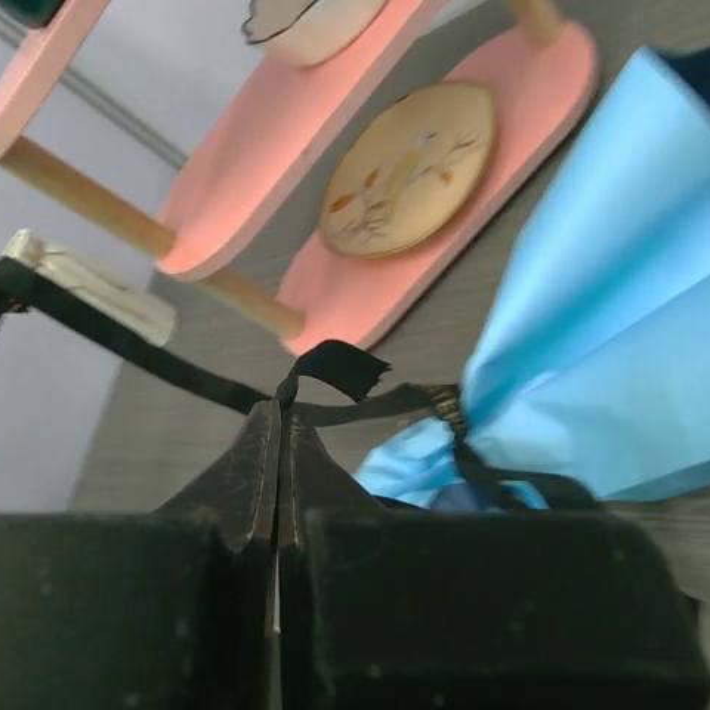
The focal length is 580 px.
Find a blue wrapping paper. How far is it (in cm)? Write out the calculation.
Location: (611, 376)
Edge pixels: (611, 88), (611, 497)
Apparent size = 497 - 88 = 409 px
True size: about 20.8 cm
Depth = focal length * true size / apparent size = 580 * 20.8 / 409 = 29.5 cm
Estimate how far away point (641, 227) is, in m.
0.293
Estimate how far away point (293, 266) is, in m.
0.651
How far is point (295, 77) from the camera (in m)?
0.464
